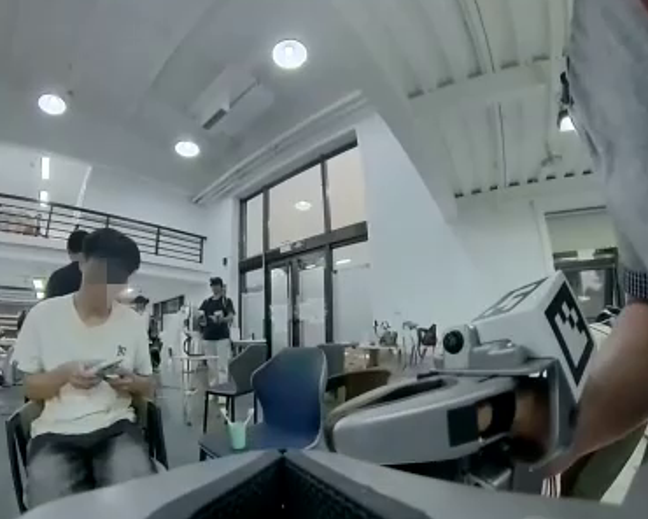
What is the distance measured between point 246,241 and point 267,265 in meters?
1.090

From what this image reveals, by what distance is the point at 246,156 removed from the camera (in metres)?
5.869

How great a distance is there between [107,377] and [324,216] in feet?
15.945

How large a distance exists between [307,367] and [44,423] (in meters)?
1.029

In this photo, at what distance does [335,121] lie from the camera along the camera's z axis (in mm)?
5158

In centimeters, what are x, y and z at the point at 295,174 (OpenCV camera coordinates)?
(-61.8, -193.3, 602.6)

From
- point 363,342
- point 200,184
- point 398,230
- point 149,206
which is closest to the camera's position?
point 363,342

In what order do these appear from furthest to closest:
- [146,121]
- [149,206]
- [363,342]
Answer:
[149,206]
[146,121]
[363,342]

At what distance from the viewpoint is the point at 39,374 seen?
1.597ft

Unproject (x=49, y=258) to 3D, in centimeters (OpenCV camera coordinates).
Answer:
(-510.1, -33.3, 352.0)

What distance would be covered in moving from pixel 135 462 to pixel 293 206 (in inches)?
222.63

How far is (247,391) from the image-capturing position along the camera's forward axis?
1.844m

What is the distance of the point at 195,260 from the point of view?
642.8 cm

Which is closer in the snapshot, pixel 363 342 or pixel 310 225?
pixel 363 342

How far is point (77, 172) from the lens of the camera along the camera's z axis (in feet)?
15.000

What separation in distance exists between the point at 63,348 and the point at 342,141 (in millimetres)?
5586

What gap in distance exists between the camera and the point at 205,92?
4405 millimetres

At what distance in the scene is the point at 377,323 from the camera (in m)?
3.451

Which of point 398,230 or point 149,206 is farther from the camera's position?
point 149,206

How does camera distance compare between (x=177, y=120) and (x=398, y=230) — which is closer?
(x=398, y=230)

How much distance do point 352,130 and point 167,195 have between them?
4.712 metres

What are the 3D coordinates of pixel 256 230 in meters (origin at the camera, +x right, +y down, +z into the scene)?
(-1.598, -0.728, 6.312)

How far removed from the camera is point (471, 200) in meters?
3.627
